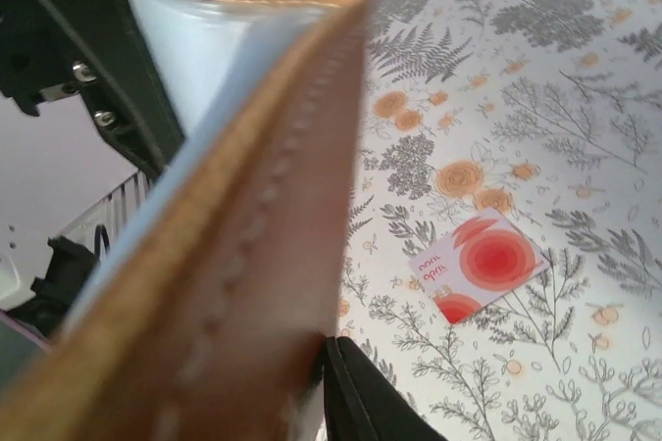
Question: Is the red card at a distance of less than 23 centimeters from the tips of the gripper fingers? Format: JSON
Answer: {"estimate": false}

